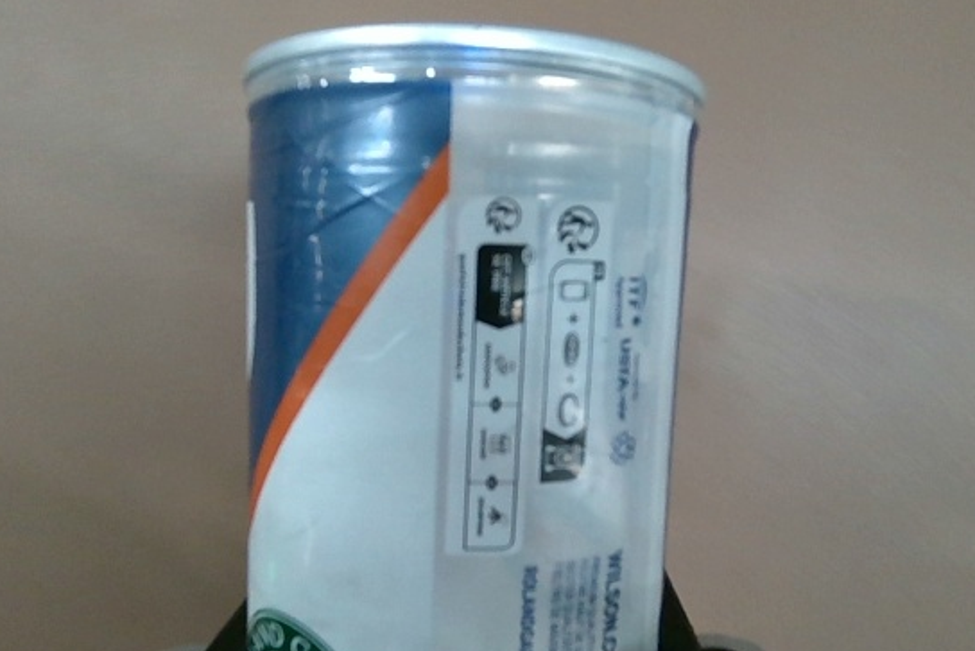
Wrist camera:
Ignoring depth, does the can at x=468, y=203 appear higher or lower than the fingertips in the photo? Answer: higher
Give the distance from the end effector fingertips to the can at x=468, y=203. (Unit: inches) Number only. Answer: 4.2
